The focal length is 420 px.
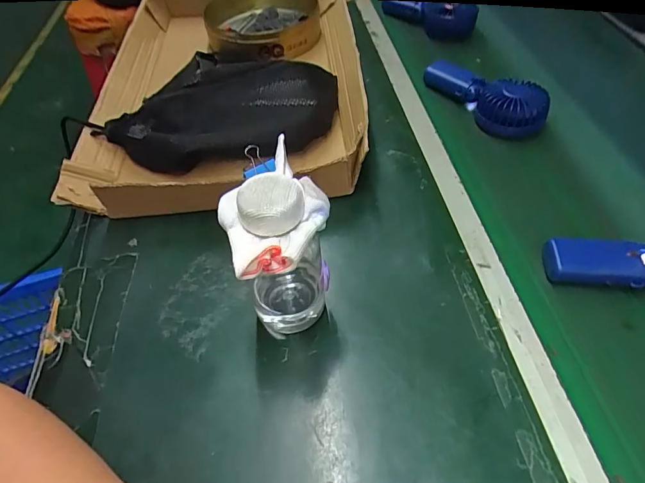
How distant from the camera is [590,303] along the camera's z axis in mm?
391

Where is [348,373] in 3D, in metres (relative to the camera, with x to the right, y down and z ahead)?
(0.022, 0.110, 0.351)

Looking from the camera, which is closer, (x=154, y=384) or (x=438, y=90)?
(x=154, y=384)

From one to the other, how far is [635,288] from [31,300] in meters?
0.940

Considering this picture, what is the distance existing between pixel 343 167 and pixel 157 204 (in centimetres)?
20.1

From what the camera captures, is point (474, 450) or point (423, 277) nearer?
point (474, 450)

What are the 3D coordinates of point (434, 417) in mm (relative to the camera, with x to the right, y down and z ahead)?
(86, 136, 323)

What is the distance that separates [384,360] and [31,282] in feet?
2.345

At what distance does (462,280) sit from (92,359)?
34.1 centimetres

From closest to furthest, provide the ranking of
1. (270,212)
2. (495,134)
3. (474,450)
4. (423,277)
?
(270,212), (474,450), (423,277), (495,134)

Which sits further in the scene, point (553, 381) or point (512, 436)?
point (553, 381)

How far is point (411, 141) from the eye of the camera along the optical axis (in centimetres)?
52.8

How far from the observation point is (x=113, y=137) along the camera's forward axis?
0.506 metres

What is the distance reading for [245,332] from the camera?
1.216ft

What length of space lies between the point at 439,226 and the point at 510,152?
0.577ft

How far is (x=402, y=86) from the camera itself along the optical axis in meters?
0.646

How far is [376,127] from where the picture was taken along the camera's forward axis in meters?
0.531

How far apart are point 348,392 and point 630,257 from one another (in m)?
0.289

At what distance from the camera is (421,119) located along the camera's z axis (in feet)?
1.878

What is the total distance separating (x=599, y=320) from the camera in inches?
15.08

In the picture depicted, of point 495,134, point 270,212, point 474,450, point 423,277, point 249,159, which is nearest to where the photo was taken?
point 270,212

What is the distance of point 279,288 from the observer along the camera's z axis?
14.66 inches

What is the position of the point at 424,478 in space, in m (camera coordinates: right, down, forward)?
(0.073, 0.169, 0.298)
